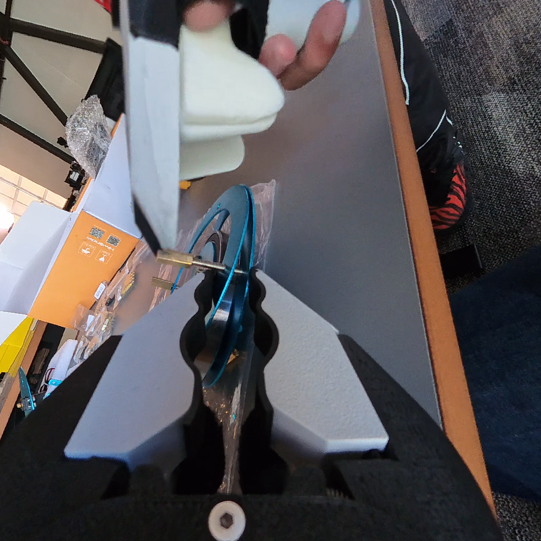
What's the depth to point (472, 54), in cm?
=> about 124.4 centimetres
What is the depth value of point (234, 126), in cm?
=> about 12.9 centimetres
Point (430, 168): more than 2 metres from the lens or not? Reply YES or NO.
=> NO
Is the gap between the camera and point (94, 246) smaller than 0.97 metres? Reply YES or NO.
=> YES
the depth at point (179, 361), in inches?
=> about 3.2 inches
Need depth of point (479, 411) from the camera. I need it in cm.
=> about 24.1 centimetres
